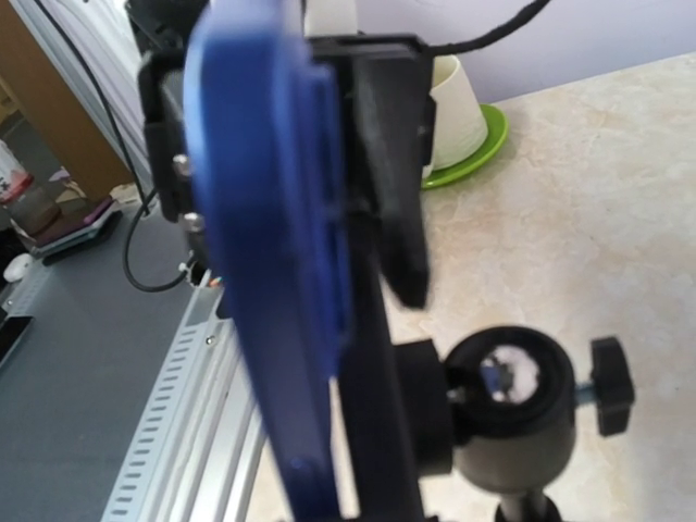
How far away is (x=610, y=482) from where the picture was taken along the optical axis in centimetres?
27.3

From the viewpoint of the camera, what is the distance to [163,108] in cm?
17.5

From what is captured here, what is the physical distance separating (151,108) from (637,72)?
21.72 inches

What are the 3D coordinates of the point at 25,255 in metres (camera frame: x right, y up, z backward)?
(-0.532, 0.011, -0.855)

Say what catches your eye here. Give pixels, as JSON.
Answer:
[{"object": "phone", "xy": [10, 334]}]

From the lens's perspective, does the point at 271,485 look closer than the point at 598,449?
No

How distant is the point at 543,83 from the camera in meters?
0.631

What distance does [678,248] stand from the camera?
1.191 ft

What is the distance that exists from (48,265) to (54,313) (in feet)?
0.536

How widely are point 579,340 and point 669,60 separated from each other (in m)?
0.387

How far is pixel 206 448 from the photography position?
1.356 ft

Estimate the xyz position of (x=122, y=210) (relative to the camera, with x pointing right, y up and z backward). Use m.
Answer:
(-0.339, 0.078, -0.819)

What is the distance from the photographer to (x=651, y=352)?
317mm

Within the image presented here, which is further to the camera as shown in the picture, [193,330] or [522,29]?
[522,29]

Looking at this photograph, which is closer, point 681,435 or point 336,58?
point 336,58

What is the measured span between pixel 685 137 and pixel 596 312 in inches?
8.35

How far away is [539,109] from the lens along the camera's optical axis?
56.5 cm

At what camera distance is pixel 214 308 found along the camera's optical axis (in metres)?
0.541
